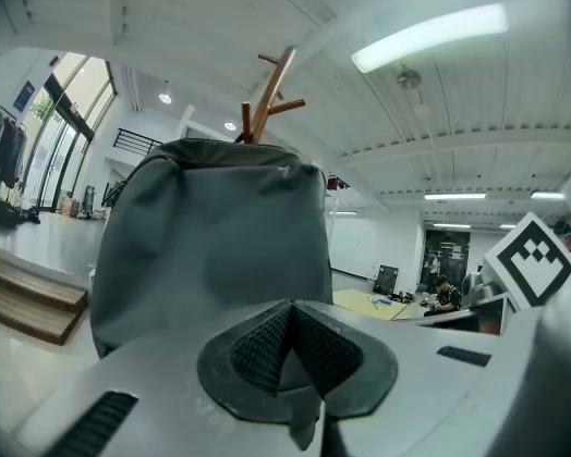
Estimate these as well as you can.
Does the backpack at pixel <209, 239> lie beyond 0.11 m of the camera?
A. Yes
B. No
A
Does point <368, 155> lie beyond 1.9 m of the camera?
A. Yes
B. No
A
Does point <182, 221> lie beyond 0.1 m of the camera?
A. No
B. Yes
B
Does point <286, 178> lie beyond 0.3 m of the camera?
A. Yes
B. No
B
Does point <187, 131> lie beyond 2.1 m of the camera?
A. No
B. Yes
A
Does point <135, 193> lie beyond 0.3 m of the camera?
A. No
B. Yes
A
